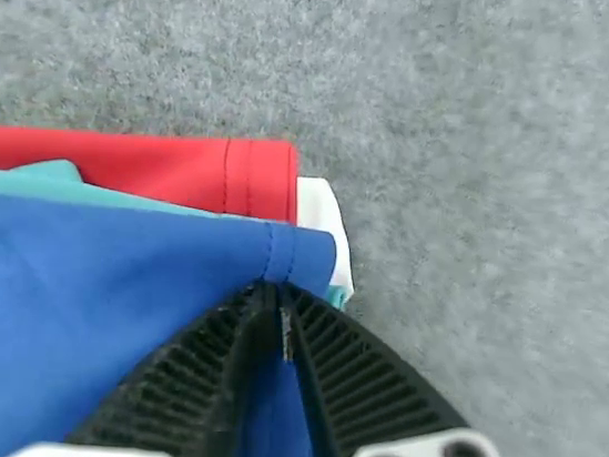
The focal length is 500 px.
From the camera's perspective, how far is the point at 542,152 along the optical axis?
221mm

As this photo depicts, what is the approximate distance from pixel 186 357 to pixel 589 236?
0.654 ft

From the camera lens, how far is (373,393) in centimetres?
9.4

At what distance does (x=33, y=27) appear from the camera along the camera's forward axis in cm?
15.8

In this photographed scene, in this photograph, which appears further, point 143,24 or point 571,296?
point 571,296

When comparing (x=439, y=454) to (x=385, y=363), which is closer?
(x=439, y=454)

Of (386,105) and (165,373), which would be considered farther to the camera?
(386,105)

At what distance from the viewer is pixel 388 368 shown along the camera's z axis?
0.100 m

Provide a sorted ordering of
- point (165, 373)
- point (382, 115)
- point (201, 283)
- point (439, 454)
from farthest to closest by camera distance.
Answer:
point (382, 115), point (201, 283), point (165, 373), point (439, 454)

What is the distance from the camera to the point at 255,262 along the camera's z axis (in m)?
0.137

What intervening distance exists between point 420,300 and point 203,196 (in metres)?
0.103

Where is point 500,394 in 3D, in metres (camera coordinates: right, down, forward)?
(0.083, 0.070, 0.214)

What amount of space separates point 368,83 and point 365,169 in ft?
0.109

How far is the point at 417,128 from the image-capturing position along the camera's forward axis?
7.97 inches

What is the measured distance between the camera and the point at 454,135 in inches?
8.17

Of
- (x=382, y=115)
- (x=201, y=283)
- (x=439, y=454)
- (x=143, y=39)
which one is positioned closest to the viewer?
(x=439, y=454)

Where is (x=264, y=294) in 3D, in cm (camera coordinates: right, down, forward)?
(-1.0, 1.7, 13.0)

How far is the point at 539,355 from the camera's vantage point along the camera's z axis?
0.220m

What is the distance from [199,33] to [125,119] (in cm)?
3.9

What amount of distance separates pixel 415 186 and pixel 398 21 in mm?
65

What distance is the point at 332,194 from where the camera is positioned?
0.180m

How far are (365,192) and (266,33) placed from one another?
69 mm

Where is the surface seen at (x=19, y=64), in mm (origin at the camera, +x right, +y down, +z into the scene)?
(-88, -51, 157)
